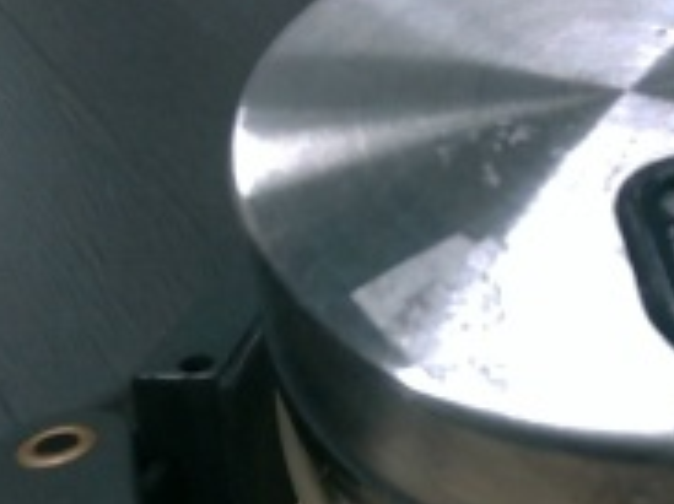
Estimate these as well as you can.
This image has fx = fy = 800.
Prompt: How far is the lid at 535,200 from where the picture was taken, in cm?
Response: 6.1

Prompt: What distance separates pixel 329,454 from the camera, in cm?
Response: 7.0

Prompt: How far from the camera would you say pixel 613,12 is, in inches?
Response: 2.9

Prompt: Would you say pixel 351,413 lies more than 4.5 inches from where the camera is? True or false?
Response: false

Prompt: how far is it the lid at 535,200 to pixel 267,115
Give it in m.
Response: 0.025

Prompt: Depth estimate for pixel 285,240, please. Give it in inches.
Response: 2.5

